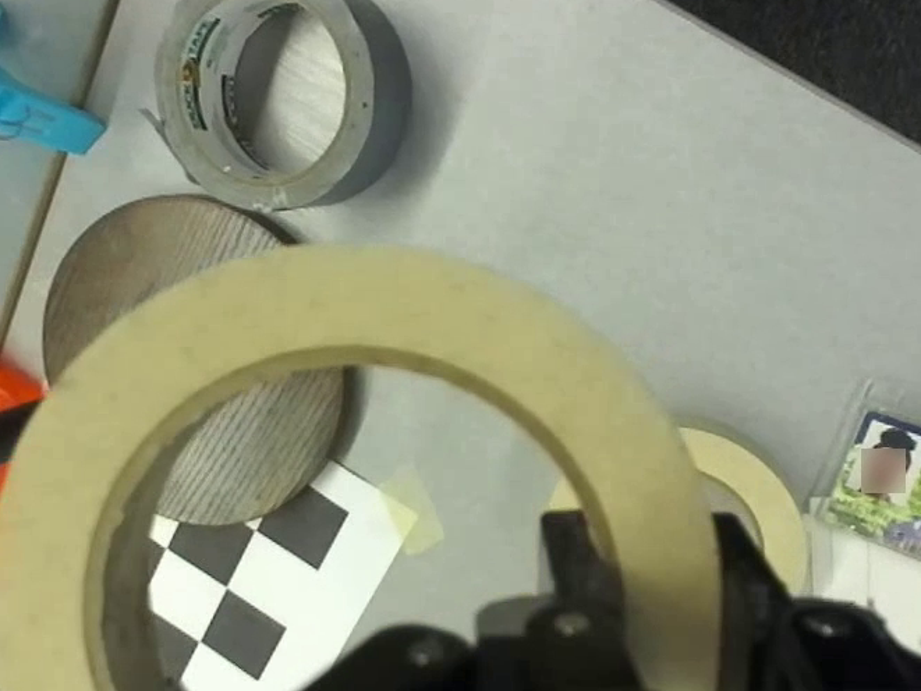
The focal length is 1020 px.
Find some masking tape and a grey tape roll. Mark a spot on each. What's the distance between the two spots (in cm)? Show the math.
Masking tape: pixel (322, 305), depth ≈ 14.9 cm
Grey tape roll: pixel (371, 124), depth ≈ 43.0 cm
Gap in the image plane ≈ 11.7 cm
Depth gap = 43.0 - 14.9 = 28.1 cm
Distance = √(gap in the image plane² + depth gap²) = √(11.7² + 28.1²) = 30.4 cm
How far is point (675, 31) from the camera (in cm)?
43.1
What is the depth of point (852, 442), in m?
0.448
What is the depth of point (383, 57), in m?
0.440
